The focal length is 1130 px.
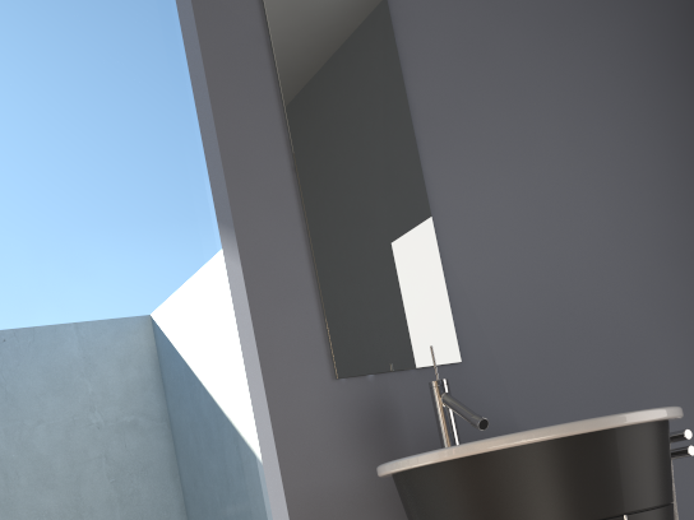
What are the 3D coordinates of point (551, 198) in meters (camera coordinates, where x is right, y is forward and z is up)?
(0.55, 3.16, 0.16)

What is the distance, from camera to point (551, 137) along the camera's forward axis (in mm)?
3217

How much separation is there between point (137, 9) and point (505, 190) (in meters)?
1.06

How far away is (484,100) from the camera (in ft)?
10.3

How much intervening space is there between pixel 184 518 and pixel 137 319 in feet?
1.60

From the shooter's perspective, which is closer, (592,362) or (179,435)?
(179,435)

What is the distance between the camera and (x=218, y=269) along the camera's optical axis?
2802 millimetres

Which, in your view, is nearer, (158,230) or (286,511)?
(286,511)

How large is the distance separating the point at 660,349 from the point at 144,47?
1.60 meters

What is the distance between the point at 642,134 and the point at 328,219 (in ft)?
3.48

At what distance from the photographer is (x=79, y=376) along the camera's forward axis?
8.44 feet

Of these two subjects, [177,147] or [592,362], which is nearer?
[177,147]

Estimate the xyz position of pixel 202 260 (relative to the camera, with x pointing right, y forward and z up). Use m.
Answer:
(-0.36, 2.79, 0.00)

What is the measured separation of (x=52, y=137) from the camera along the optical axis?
2.72 metres

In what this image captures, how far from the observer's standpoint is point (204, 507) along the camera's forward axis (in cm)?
261

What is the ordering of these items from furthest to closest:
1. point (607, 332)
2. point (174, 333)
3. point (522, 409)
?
point (607, 332) → point (522, 409) → point (174, 333)

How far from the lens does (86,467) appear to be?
2.52m

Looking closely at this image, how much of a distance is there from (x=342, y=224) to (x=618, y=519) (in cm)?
105

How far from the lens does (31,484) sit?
2450 millimetres

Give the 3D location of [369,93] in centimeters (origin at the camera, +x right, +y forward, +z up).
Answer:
(5, 299, 42)

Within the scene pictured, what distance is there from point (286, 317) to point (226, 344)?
17 cm

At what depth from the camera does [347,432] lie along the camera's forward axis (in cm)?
270

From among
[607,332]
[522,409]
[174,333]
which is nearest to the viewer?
[174,333]
